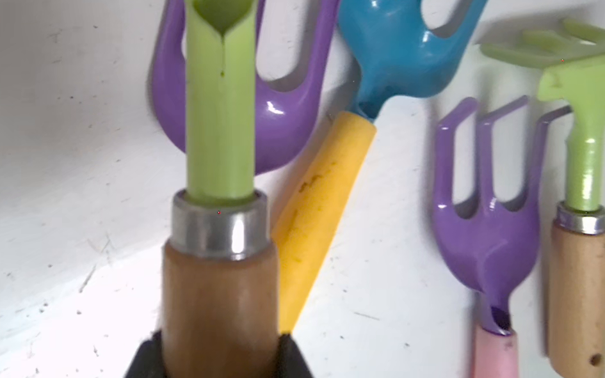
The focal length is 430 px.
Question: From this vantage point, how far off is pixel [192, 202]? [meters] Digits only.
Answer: 0.077

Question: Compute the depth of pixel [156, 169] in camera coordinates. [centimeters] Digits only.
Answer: 16.8

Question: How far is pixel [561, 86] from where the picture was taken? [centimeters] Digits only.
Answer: 20.7

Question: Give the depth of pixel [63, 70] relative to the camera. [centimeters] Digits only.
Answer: 14.4

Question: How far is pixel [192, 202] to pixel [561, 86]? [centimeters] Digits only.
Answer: 19.0

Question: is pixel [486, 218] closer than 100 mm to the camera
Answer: No

